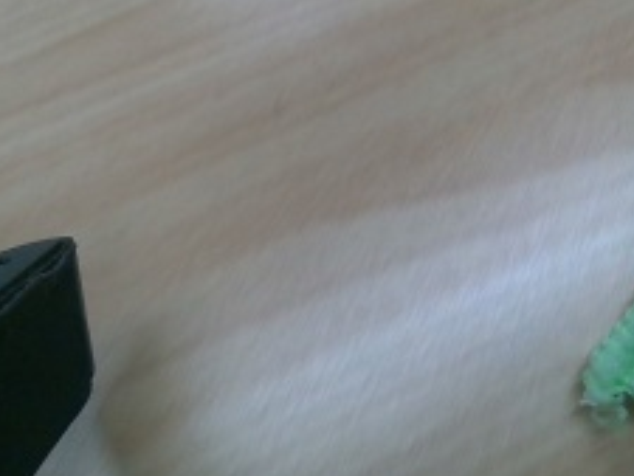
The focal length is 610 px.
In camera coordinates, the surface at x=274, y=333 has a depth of 0.102m.
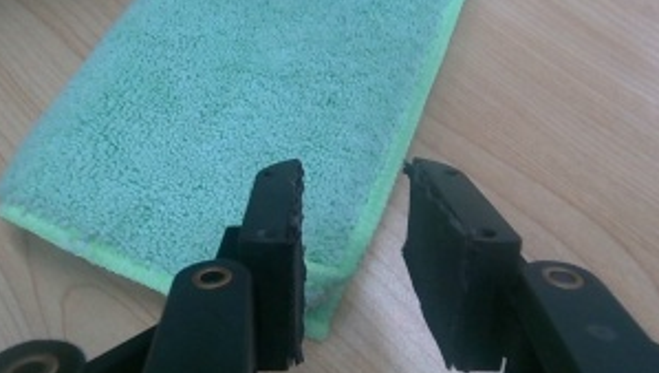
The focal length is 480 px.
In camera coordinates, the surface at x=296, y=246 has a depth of 0.075m.
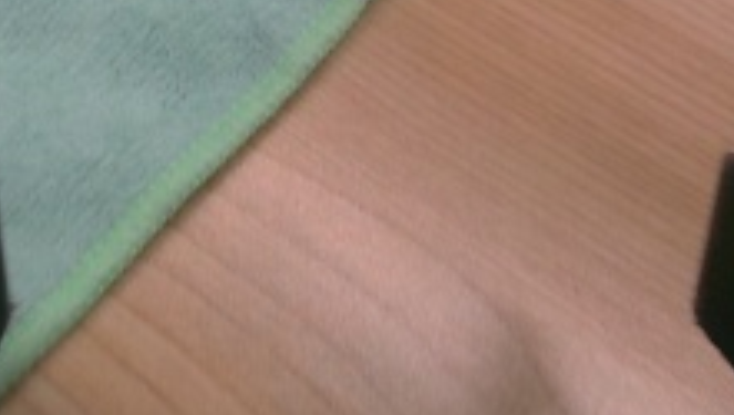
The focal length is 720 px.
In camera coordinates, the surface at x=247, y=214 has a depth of 0.140m.
